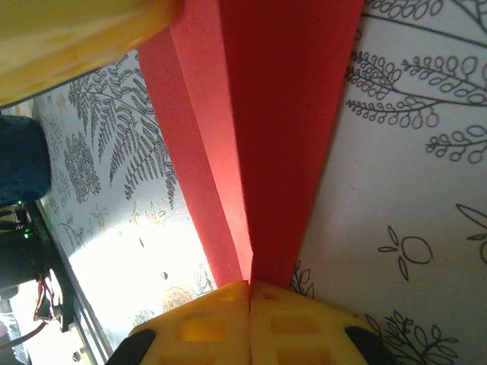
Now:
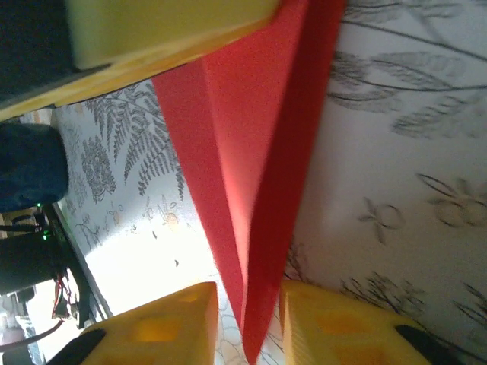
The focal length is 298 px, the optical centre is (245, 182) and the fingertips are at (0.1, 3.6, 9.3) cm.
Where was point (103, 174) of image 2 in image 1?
[87, 174]
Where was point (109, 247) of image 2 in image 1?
[95, 250]
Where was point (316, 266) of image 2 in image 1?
[323, 294]
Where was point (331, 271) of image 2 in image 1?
[341, 303]
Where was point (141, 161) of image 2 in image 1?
[127, 163]
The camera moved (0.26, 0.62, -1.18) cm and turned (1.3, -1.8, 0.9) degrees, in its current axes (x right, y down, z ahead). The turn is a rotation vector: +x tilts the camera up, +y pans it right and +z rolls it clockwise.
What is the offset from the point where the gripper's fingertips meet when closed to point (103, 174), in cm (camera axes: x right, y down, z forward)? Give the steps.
Same point in image 1: (87, 174)
Lens distortion: small
With the camera's turn undone = (87, 174) rotated by (-1.3, 1.8, -0.9) degrees = (99, 183)
Parallax in y = 183 - 174 = 9 px, too small to triangulate
Estimated depth ~ 21.5 cm
Right of the camera = (x - centre x) * depth / focal length = (103 - 245) * 21.5 / 298 = -10.2 cm
Down from the camera = (y - centre y) * depth / focal length = (174 - 182) * 21.5 / 298 = -0.6 cm
Offset = (right, down, depth) - fingertips = (-10.2, -0.6, 21.5) - (0.1, 3.6, 9.3) = (-10.3, -4.2, 12.2) cm
Between the fingers? no
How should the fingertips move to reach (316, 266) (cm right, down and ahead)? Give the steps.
Same point in image 1: (323, 294)
Lens distortion: small
With the camera's turn undone = (323, 294) rotated by (-1.3, 1.8, -0.9) degrees = (336, 301)
Parallax in y = 301 - 266 = 35 px
Pixels from centre = 301 - 182 = 119 px
Depth = (focal length * move down - pixels from centre * move ahead) / parallax = (298 * 0.62 - 119 * (-1.18)) / 35 = (184.76 - (-140.42)) / 35 = 325.18 / 35 = 9.3 cm
Right of the camera = (x - centre x) * depth / focal length = (316 - 245) * 9.3 / 298 = 2.2 cm
Down from the camera = (y - centre y) * depth / focal length = (266 - 182) * 9.3 / 298 = 2.6 cm
Offset = (right, down, depth) - fingertips = (2.2, 2.6, 9.3) - (0.1, 3.6, 9.3) = (2.1, -1.0, 0.0) cm
Between the fingers? maybe
